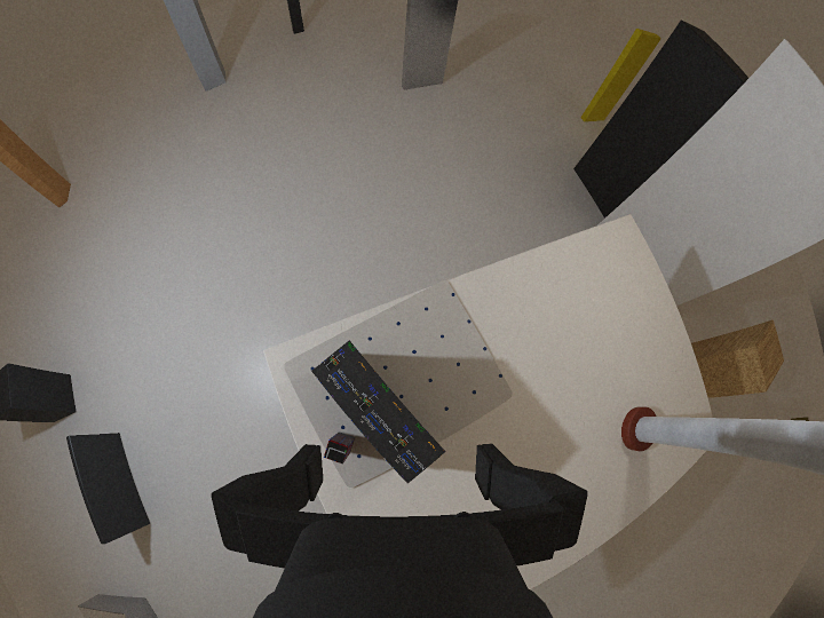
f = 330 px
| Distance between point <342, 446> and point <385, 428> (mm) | 80 mm |
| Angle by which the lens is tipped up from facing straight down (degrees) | 15° |
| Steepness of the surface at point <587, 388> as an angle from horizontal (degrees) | 0° |
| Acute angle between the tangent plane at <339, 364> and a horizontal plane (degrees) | 0° |
